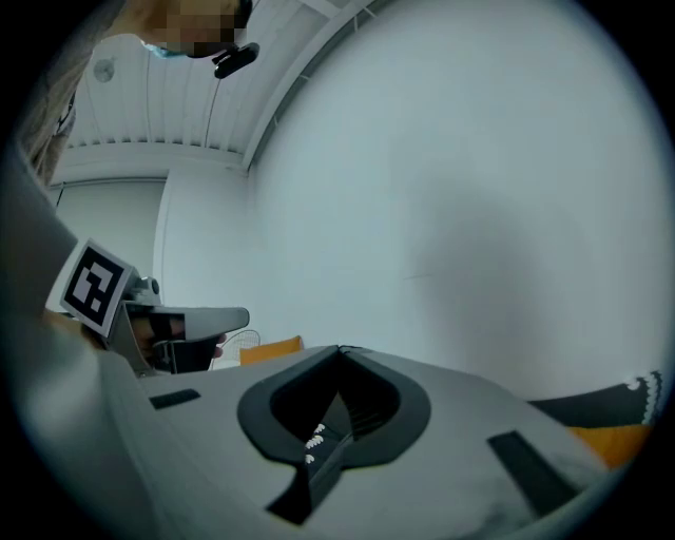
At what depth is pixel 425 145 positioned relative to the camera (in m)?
0.38

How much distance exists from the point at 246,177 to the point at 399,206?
2.13 metres

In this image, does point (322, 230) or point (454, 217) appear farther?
point (322, 230)

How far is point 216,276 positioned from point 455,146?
190.0cm

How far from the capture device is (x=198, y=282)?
4.036 ft

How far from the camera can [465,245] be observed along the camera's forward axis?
0.33 metres

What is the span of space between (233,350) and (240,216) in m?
1.44

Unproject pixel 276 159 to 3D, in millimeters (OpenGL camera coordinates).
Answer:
(-547, 947, -1179)

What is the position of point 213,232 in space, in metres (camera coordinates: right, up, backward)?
(-1.322, 0.373, -1.394)

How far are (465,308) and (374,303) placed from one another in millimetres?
283

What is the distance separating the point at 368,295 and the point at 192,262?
1.68 m

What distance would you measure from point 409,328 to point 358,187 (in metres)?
0.54

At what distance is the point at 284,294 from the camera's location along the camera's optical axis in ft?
3.38

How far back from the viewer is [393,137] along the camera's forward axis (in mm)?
450

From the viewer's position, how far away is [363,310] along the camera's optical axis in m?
0.57

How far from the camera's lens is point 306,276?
836 mm

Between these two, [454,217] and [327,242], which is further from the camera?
[327,242]

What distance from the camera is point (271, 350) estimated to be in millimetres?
808

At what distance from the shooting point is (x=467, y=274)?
33.1 centimetres

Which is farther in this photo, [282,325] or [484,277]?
[282,325]

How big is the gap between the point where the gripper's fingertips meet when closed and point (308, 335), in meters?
0.84

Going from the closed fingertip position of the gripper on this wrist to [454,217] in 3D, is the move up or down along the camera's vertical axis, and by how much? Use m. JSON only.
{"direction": "up", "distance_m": 0.183}

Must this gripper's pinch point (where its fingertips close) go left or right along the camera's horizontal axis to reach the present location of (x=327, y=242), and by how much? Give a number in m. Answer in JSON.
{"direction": "left", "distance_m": 0.047}

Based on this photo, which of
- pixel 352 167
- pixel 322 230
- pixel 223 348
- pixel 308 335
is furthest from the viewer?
pixel 223 348

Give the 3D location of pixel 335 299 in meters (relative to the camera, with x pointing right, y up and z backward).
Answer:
(-0.015, -0.135, -0.683)

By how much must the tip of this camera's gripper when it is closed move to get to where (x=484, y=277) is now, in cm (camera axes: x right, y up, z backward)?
(35.3, 2.9, -19.4)

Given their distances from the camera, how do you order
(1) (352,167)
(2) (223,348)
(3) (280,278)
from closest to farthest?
1. (1) (352,167)
2. (3) (280,278)
3. (2) (223,348)
